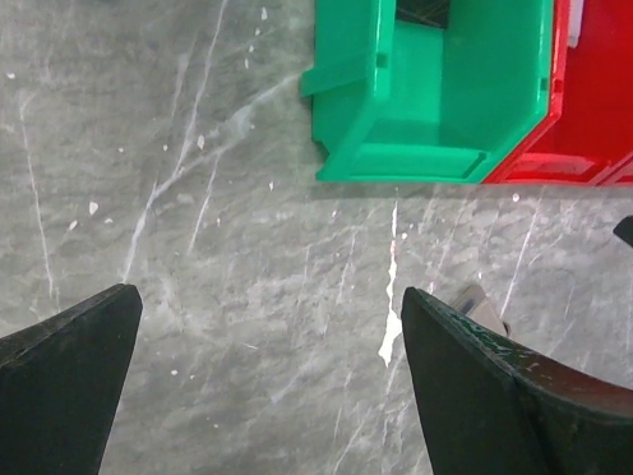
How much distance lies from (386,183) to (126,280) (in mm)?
176

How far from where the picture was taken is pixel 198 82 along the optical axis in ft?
0.887

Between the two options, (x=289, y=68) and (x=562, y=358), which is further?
(x=562, y=358)

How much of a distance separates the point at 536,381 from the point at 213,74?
0.240 meters

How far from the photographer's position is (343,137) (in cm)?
26.1

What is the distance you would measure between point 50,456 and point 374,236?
26.1 centimetres

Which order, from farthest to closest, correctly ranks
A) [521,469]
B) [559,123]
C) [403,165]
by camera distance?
[559,123], [403,165], [521,469]

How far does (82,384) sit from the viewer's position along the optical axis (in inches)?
4.50

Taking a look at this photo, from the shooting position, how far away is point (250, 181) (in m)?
0.291

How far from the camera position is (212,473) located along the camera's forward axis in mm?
299

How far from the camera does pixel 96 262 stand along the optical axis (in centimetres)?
25.4

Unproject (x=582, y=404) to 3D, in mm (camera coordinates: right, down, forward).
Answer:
(38, 24, 73)

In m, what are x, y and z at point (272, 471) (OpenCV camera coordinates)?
(-0.028, 0.151, 0.319)

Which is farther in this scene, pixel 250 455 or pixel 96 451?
pixel 250 455

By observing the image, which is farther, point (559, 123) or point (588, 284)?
point (588, 284)

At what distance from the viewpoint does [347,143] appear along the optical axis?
261 millimetres

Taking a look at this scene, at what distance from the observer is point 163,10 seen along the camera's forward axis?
257 mm

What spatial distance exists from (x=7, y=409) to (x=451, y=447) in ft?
0.298

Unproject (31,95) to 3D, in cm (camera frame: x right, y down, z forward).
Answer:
(-13.7, -6.9, 23.1)

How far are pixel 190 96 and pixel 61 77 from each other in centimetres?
6.5

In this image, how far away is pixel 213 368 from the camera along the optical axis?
29.2 cm

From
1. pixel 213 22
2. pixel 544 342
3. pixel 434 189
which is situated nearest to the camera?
pixel 213 22

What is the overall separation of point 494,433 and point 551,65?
0.257 meters
